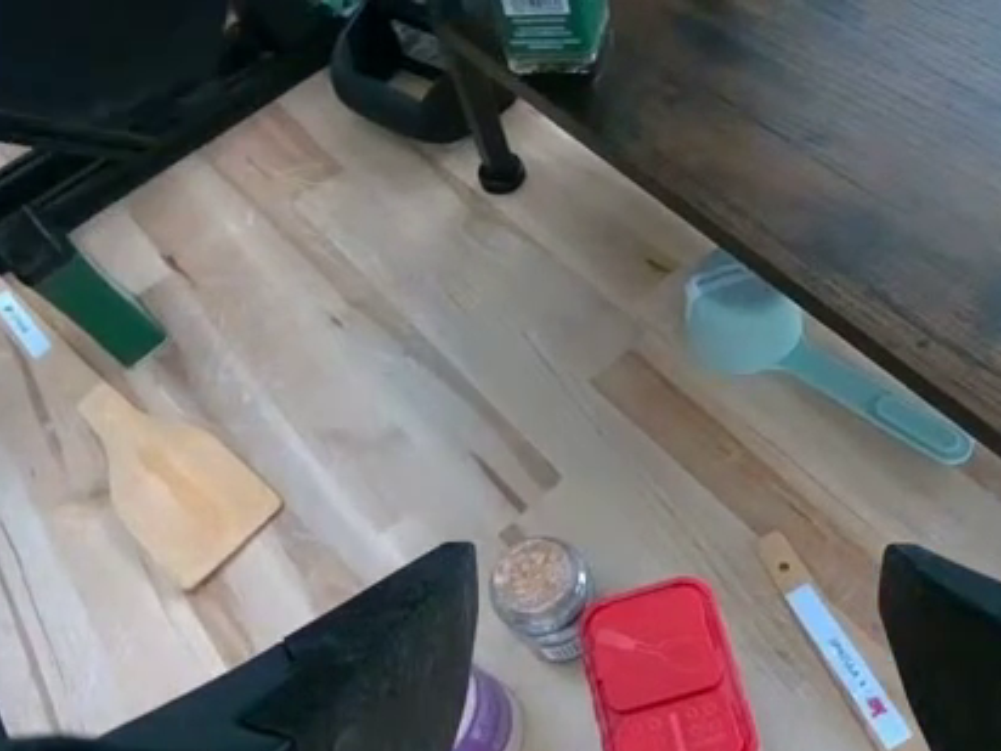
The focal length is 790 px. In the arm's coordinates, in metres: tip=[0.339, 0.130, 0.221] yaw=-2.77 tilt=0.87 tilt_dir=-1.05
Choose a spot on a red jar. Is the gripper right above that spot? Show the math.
Red jar: at (674, 715)
Where the gripper would land: (728, 737)
Gap right in the picture ≈ -0.017 m
Gap up in the picture ≈ 0.007 m
Picture right, in the arm's axes = (cos(yaw), sin(yaw)) = (cos(-2.77), sin(-2.77)) = (-0.932, -0.363)
Picture up, in the arm's axes = (-sin(yaw), cos(yaw)) = (0.363, -0.932)
Move = gap right × picture right + gap up × picture up = -0.017 × (-0.932, -0.363) + 0.007 × (0.363, -0.932) = (0.018, 0.000) m
Target = tip + move = (0.339, 0.130) + (0.018, 0.000) = (0.357, 0.130) m
Length of the move = √(0.018² + 0.000²) = 0.018 m
Lined up (within 0.02 m)? 0.018 < 0.02, so yes
